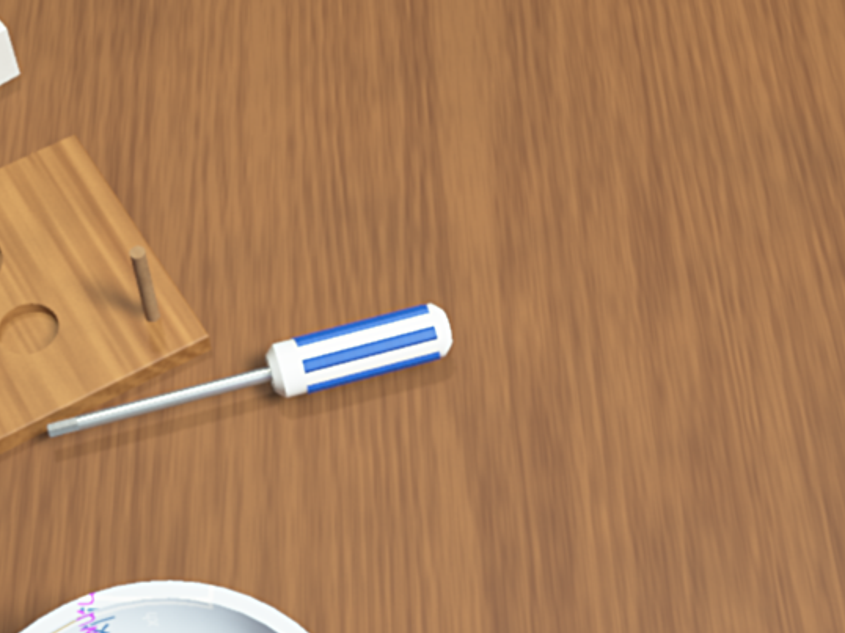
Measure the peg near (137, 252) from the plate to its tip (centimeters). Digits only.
3.6

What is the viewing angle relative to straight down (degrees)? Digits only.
36

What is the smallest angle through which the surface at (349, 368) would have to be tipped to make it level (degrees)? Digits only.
68

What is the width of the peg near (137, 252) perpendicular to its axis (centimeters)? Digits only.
0.5

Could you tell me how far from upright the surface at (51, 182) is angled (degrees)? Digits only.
90

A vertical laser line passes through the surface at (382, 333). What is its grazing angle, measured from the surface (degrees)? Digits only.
84

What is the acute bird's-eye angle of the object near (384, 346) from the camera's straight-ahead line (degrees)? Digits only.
72

